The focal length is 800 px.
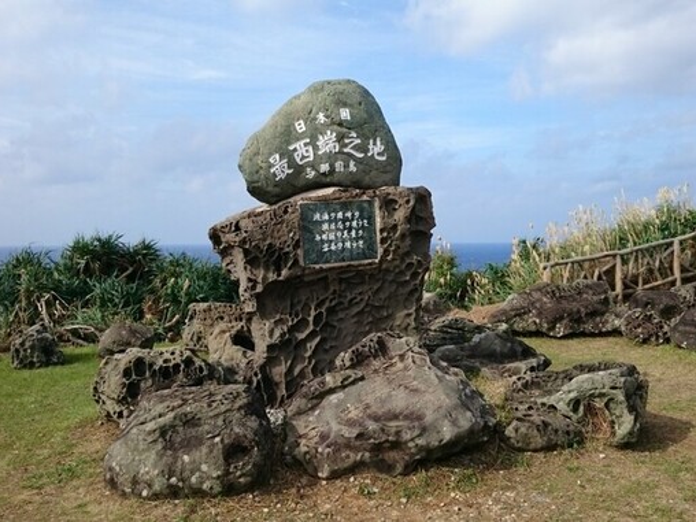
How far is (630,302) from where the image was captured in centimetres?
1135

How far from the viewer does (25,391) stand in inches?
360

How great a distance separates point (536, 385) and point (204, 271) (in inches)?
344

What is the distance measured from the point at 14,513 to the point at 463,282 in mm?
12369

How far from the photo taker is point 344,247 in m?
7.29

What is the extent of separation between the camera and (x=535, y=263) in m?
15.3

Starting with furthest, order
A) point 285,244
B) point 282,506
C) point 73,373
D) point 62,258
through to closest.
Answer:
1. point 62,258
2. point 73,373
3. point 285,244
4. point 282,506

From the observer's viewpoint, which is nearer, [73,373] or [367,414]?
[367,414]

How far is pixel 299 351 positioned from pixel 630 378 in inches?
116

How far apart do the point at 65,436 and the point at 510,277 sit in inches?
419

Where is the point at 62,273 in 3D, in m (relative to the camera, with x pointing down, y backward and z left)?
(0.22, -14.35, 5.05)

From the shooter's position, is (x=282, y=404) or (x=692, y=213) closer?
(x=282, y=404)

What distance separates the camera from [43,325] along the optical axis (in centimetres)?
1240

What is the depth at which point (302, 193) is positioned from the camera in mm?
7352

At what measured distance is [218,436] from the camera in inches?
198

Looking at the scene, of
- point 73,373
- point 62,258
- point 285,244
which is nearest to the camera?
point 285,244

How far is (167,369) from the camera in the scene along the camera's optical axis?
22.4 feet

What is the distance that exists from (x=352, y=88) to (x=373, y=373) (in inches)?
116

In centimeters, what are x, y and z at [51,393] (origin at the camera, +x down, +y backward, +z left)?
(146, -892, 326)

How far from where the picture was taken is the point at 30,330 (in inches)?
433

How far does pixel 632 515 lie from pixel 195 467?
262cm

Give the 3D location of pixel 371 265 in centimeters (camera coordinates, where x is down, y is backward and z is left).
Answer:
(4, -745, -22)

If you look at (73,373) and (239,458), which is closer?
(239,458)
